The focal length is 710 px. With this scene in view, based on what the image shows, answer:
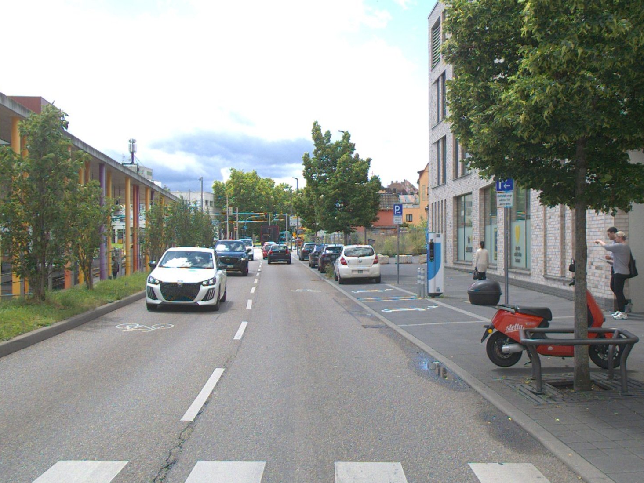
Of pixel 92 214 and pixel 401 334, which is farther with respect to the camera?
pixel 92 214

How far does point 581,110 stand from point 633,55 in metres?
0.66

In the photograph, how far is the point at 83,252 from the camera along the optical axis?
19.3 metres

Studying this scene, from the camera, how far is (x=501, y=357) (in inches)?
360

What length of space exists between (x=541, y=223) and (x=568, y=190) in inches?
547

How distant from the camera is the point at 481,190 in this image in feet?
103

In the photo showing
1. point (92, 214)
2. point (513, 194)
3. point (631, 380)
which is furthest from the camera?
point (92, 214)

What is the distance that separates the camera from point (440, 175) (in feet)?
132

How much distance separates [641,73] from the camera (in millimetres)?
7492

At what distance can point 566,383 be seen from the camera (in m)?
8.03

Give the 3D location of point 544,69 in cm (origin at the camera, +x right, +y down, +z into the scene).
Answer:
(192, -142, 607)

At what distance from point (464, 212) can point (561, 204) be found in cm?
2755

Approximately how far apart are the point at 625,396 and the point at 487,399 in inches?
54.0

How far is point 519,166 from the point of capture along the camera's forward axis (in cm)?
820

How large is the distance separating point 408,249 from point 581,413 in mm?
49563

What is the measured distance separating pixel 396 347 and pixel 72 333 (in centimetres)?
567

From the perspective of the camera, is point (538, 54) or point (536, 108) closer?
point (538, 54)

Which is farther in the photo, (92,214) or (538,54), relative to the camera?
(92,214)

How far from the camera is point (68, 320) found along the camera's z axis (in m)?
13.3

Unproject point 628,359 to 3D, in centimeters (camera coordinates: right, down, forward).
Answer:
(380, 139, 865)

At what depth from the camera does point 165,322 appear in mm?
14665

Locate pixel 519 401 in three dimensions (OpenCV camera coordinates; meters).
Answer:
(2.04, 1.57, 7.23)

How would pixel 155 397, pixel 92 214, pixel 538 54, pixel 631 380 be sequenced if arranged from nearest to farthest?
pixel 538 54 < pixel 155 397 < pixel 631 380 < pixel 92 214
